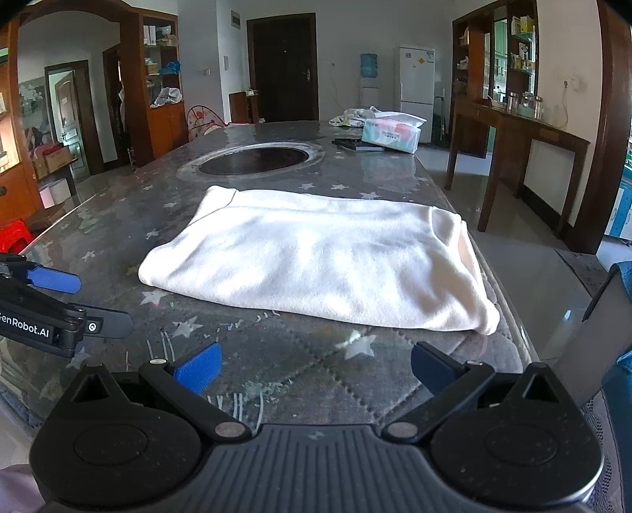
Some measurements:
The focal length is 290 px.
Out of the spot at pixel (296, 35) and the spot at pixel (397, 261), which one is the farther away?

the spot at pixel (296, 35)

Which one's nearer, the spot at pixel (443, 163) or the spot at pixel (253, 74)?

the spot at pixel (443, 163)

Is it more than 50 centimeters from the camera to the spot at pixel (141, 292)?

no

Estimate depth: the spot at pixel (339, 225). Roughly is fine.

27 centimeters

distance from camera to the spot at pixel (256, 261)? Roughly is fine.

23 centimeters

